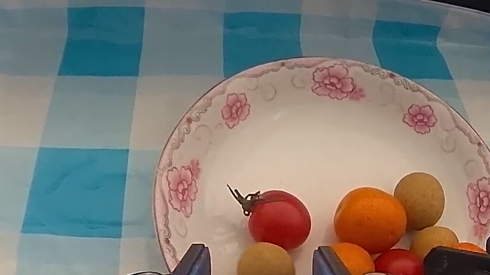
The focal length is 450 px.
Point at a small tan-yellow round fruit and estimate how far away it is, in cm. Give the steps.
Location: (267, 268)
Edges: (237, 272), (295, 272)
Size in the image = 295 − 237 = 58 px
Real size ≈ 2.5 cm
Depth = focal length × real size ÷ size in the image = 450 × 2.5 ÷ 58 = 19.4 cm
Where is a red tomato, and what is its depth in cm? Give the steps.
Location: (280, 219)
Edges: (268, 242), (271, 190)
Size in the image = √((271 − 268)² + (242 − 190)²) = 52 px
Real size ≈ 2.5 cm
Depth = focal length × real size ÷ size in the image = 450 × 2.5 ÷ 52 = 21.6 cm
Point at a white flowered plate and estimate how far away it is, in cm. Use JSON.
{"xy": [317, 130], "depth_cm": 25.7}
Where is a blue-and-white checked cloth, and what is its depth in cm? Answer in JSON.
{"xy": [11, 173], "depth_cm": 22.5}
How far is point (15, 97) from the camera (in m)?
0.254
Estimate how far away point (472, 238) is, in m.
0.216
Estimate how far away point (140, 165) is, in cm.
24.3
